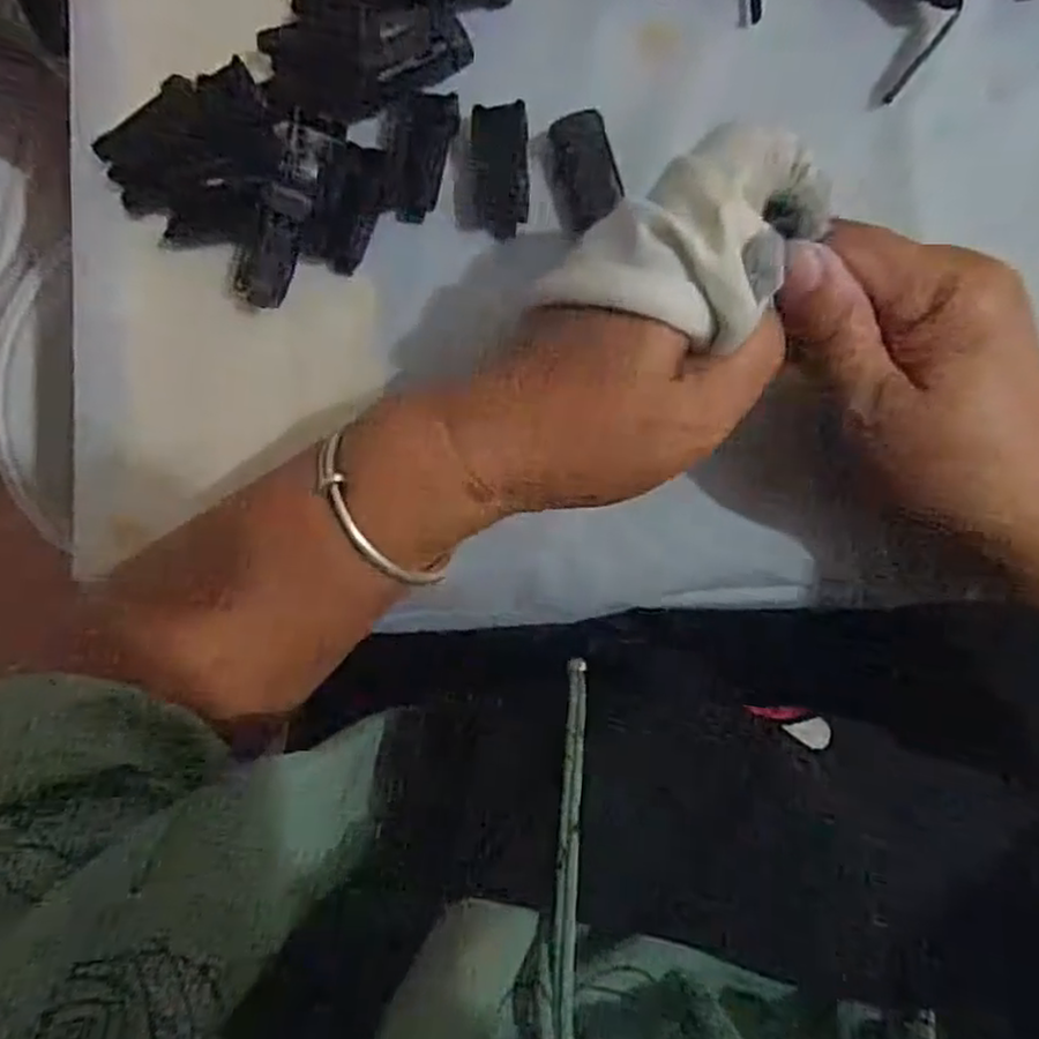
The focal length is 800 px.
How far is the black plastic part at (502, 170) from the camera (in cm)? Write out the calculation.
Opposite edges: (497, 105), (502, 240)
True size ≈ 5.3 cm
Size in the image = √((502 - 497)² + (240 - 105)²) = 135 px
Distance = focal length · true size / size in the image = 800 · 5.3 / 135 = 31.4 cm
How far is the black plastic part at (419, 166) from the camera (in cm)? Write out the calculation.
Opposite edges: (424, 93), (419, 223)
True size ≈ 5.1 cm
Size in the image = √((424 - 419)² + (223 - 93)²) = 130 px
Distance = focal length · true size / size in the image = 800 · 5.1 / 130 = 31.4 cm
